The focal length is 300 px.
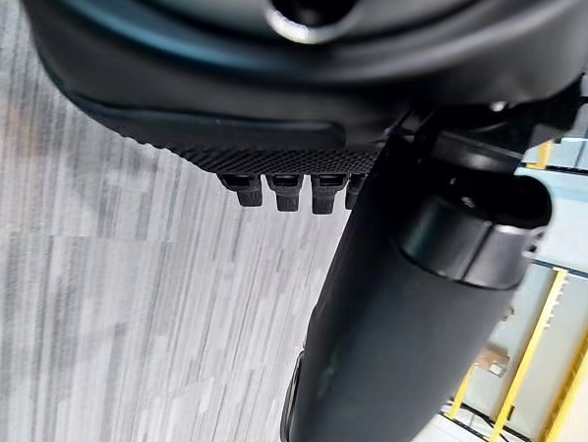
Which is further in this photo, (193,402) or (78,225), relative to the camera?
(193,402)

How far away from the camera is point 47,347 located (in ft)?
1.954

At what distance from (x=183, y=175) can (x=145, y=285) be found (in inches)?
10.96

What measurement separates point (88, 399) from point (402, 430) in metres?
0.886

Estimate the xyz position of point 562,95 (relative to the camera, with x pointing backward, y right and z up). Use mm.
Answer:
(-45, 43, 20)

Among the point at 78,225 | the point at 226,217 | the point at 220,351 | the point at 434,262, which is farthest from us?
the point at 220,351

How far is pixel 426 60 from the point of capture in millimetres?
43

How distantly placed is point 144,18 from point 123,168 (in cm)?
65.2

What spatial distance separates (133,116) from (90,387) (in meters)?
0.869

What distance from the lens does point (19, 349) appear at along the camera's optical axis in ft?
1.833

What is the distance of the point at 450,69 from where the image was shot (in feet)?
0.142

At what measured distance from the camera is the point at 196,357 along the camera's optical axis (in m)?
0.935

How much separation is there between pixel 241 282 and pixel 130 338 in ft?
1.153

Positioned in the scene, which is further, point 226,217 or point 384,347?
point 226,217

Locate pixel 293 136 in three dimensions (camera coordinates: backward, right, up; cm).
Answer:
(-6.2, 0.0, 1.7)

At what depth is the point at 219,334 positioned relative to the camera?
0.991 m

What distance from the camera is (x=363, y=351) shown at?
6.0 centimetres

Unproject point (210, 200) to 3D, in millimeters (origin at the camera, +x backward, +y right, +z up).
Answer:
(-799, -217, 52)

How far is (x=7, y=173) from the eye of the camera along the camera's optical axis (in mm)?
487

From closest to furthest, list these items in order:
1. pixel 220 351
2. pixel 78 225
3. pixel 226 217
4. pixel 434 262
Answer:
1. pixel 434 262
2. pixel 78 225
3. pixel 226 217
4. pixel 220 351

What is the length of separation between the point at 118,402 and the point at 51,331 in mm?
302

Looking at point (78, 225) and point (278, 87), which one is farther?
point (78, 225)

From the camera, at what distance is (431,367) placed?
0.190 ft
